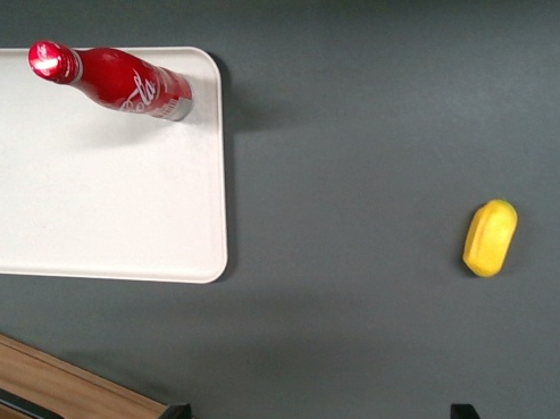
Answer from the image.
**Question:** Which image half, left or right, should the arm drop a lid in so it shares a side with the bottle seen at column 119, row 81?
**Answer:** Left.

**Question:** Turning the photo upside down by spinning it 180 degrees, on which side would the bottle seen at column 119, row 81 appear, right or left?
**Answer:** Right.

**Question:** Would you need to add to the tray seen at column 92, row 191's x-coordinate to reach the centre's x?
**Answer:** Yes.

